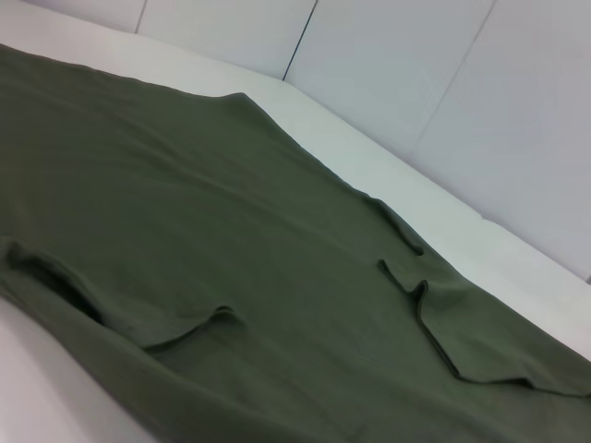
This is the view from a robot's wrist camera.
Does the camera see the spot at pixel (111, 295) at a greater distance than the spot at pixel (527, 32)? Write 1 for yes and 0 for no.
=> 0
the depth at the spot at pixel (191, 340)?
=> 31.3 cm
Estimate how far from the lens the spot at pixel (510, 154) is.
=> 95.0 cm
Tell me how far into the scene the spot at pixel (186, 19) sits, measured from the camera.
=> 104.6 cm
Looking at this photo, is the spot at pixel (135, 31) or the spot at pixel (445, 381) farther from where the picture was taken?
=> the spot at pixel (135, 31)
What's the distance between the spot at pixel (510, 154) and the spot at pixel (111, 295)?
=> 80.5 cm
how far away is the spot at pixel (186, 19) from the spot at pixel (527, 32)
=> 59.4 cm
